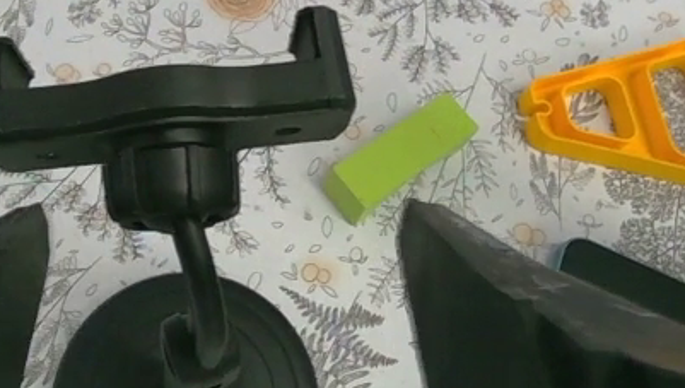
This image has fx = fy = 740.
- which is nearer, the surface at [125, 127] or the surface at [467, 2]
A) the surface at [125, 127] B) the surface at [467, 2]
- A
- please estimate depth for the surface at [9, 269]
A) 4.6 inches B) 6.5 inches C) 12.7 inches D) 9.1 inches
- A
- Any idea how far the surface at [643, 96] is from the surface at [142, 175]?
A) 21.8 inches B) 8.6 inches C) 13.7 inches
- C
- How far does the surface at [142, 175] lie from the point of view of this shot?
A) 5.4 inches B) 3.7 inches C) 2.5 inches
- A
